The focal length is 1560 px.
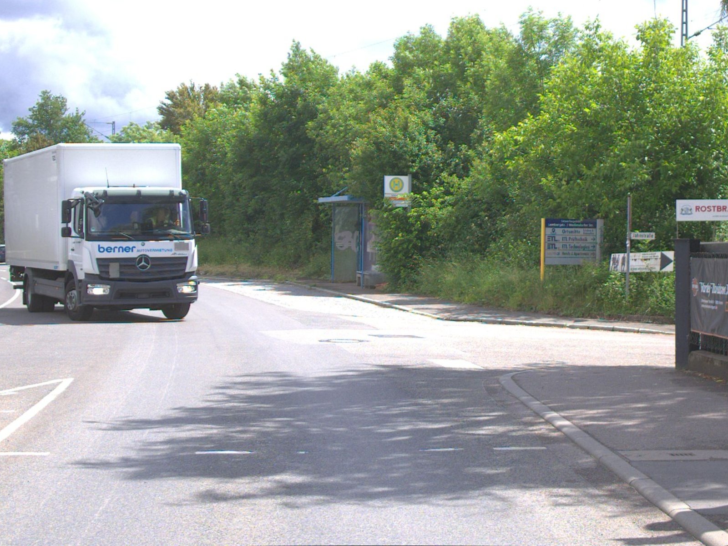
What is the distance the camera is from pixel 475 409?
13.7 meters

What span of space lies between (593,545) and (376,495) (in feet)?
6.25

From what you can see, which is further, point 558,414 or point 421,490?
point 558,414

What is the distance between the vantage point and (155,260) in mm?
30159

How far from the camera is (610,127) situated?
125 ft

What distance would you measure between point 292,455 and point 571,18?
31.5m

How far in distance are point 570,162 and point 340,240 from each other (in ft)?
79.3

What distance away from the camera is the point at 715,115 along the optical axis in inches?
1392

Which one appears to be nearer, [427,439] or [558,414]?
[427,439]

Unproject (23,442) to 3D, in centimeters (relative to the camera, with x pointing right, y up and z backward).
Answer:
(-252, -124, -1153)

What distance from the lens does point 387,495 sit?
932 centimetres

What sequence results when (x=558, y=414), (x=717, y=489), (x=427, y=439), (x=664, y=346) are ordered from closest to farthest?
(x=717, y=489), (x=427, y=439), (x=558, y=414), (x=664, y=346)

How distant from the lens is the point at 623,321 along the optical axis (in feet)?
108

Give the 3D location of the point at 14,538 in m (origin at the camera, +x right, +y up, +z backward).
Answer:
(-1.78, -1.34, -7.93)

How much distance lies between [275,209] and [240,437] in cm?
5890

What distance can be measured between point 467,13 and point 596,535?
45.2 meters

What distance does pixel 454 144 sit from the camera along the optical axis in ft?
154

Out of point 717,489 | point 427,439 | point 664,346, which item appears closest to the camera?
point 717,489

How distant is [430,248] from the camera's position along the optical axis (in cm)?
4509

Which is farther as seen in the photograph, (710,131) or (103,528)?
(710,131)

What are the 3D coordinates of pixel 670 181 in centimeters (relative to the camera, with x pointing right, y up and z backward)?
(728, 215, -3697)

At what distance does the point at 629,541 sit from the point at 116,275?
23034 millimetres

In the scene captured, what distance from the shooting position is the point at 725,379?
52.2 ft
